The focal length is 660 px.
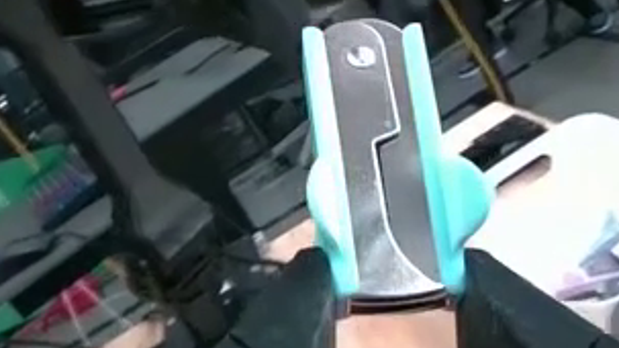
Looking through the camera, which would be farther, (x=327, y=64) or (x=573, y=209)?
(x=573, y=209)

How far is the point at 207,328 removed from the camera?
635mm

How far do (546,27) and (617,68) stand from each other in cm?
63.4

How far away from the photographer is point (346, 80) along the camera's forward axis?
0.11 m

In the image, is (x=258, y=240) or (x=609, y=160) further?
(x=258, y=240)

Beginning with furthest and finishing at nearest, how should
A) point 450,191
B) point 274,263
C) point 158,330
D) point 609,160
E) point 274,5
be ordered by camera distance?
point 158,330, point 274,263, point 609,160, point 274,5, point 450,191

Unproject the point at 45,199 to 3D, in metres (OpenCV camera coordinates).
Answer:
(-0.469, 0.045, 1.200)

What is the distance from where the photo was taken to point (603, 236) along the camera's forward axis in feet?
1.47

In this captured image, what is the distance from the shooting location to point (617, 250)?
0.45m

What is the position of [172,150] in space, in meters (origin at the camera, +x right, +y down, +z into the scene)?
(-0.224, -0.039, 1.103)

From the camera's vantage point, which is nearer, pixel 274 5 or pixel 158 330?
pixel 274 5

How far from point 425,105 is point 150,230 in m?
0.49

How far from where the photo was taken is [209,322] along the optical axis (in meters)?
0.63

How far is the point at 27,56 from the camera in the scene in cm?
51.0

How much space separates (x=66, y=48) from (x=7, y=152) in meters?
3.16

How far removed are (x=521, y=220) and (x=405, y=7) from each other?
40.7cm

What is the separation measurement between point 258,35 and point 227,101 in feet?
3.15

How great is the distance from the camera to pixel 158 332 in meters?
0.75

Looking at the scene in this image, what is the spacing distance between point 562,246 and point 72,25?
391mm

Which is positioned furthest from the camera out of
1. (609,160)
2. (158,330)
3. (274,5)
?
(158,330)

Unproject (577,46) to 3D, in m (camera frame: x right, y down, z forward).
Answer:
(1.253, -0.596, 3.019)

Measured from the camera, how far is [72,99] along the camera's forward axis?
535 millimetres

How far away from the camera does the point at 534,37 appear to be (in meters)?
3.16
